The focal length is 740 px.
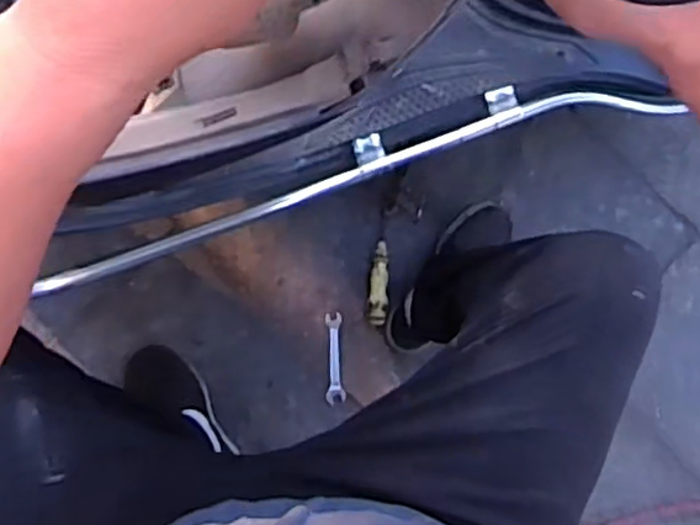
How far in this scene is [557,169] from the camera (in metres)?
1.259

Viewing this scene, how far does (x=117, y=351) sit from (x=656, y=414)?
2.899 ft

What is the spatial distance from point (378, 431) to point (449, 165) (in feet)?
2.025

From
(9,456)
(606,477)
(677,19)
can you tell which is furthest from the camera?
(606,477)

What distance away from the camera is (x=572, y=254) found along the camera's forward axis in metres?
0.677

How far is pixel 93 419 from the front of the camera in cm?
67.3

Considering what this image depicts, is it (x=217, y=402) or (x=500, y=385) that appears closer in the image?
(x=500, y=385)

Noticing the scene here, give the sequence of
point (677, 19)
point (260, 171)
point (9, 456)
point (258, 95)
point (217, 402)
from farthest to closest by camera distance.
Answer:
point (217, 402) > point (260, 171) > point (9, 456) > point (258, 95) > point (677, 19)

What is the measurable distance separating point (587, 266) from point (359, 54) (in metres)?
0.352

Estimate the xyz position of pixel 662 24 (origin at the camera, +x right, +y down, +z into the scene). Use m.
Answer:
(0.107, -0.082, 0.257)

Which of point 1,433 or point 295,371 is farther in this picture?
point 295,371

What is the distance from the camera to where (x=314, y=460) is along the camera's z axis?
0.704 m

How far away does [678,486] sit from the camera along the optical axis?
1.240 meters

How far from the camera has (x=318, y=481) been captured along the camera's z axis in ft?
2.302

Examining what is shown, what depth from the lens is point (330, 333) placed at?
114.9 cm

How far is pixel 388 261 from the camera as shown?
1.164 m

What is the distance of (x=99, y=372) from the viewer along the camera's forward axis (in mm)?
1084

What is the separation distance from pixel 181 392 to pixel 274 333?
0.628ft

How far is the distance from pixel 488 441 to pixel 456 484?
0.162 feet

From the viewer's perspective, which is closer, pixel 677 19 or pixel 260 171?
pixel 677 19

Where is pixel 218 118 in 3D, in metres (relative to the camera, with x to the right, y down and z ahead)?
(-0.078, -0.086, 0.438)

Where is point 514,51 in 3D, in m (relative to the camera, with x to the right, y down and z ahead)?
(0.208, -0.268, 0.943)

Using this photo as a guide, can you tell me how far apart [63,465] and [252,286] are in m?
0.533
